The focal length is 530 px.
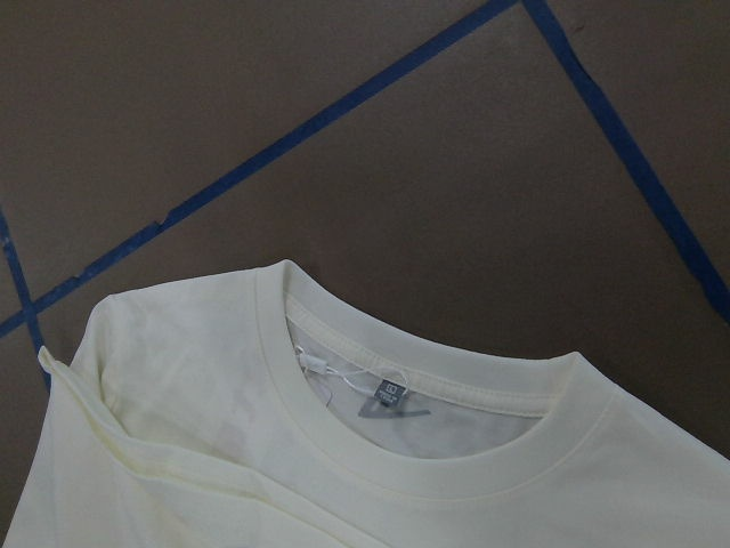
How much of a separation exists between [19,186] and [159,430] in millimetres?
226

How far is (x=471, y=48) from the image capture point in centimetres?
29.5

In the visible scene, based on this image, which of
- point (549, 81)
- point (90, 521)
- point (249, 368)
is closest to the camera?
point (549, 81)

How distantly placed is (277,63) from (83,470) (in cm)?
29.1

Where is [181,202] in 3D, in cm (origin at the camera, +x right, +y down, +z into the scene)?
(-12.2, -4.6, 35.0)

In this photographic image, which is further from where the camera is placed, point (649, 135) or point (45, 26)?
point (45, 26)

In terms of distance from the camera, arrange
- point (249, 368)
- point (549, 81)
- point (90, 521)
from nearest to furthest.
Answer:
point (549, 81)
point (249, 368)
point (90, 521)

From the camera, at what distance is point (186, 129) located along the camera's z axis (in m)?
0.35

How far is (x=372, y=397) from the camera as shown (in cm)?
29.0

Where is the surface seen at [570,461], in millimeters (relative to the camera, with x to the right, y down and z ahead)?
(98, 91, 254)

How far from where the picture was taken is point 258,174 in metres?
0.33

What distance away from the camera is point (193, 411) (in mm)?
321

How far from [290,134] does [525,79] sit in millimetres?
141

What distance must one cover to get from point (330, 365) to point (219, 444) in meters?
0.09

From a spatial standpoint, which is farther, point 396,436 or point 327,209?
point 327,209

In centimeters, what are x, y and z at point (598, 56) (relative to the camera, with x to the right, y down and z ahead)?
(12.0, -11.2, 27.2)

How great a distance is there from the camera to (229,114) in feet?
1.13

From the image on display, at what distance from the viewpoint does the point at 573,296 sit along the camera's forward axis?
266 mm

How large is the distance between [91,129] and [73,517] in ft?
0.88

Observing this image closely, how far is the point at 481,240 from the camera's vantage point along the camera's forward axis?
0.930ft

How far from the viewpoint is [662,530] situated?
0.789 ft

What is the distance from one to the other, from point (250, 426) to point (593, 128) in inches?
9.84

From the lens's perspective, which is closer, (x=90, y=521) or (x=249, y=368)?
(x=249, y=368)
